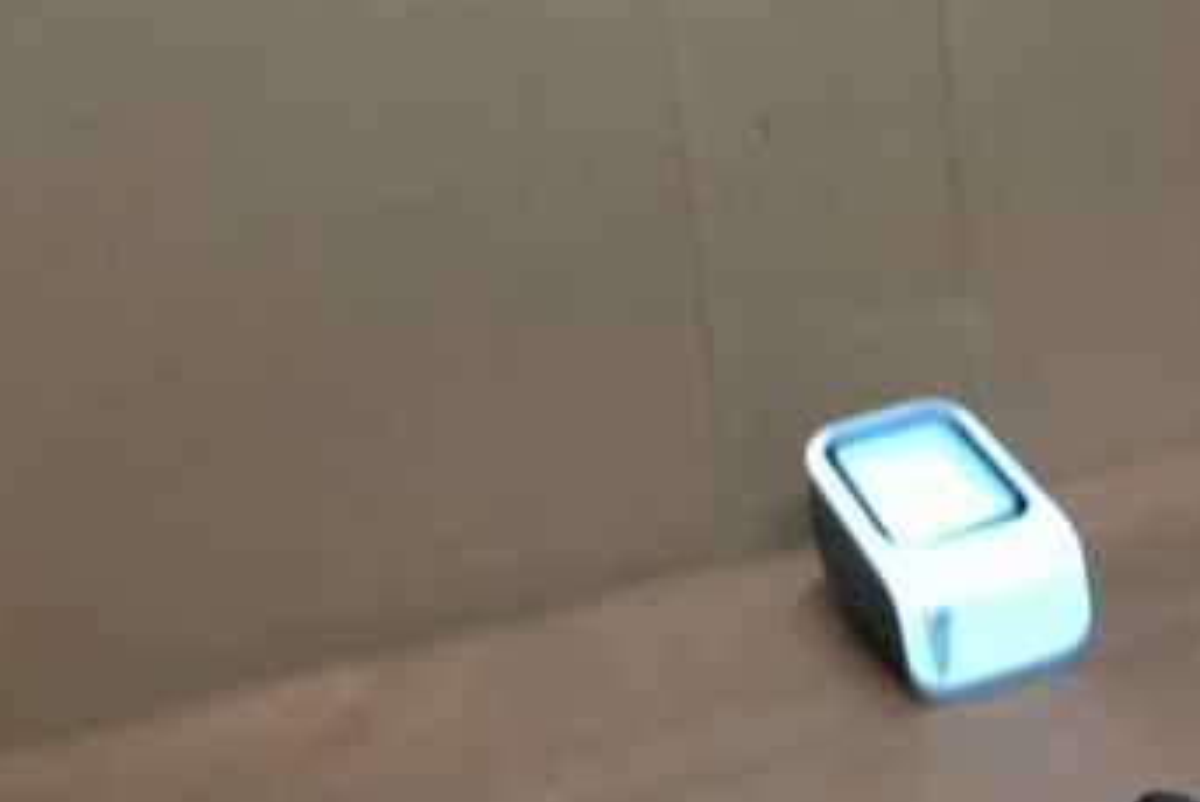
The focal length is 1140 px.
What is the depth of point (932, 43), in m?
0.578
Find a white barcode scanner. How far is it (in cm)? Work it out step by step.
Position in the image: (946, 537)
Edges: (901, 404), (993, 680)
Span in pixels = √((993 - 901)² + (680 - 404)²) = 291 px
True span ≈ 14.2 cm
Depth = focal length × true span / span in pixels = 1140 × 14.2 / 291 = 55.6 cm
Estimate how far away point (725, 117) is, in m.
0.582
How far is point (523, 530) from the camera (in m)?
0.651
